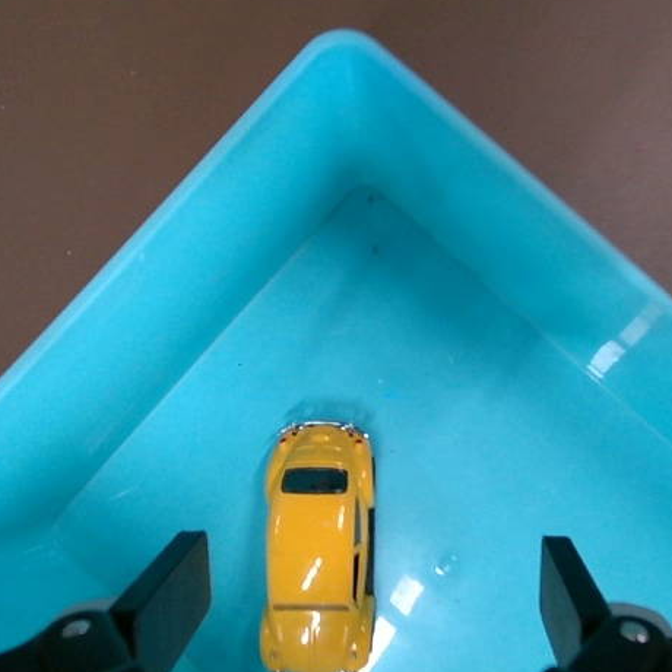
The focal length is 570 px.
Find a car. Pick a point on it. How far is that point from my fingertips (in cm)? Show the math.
Where the fingertips would meet: pixel (379, 548), depth ~ 16.4 cm
Car: pixel (319, 548), depth ~ 22.6 cm
Ahead = object depth - fingertip depth = 22.6 - 16.4 = 6.2 cm
Right of the fingertips ~ -2.8 cm
Down from the fingertips ~ 2.3 cm
Total distance = sqrt(ahead**2 + right**2 + down**2) = sqrt(6.2**2 + (-2.8)**2 + 2.3**2) = 7.2 cm
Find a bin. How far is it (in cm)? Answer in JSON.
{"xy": [209, 268], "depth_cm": 20.8}
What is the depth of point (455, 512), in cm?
26.1
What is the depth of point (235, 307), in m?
0.258
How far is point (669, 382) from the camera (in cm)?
21.2
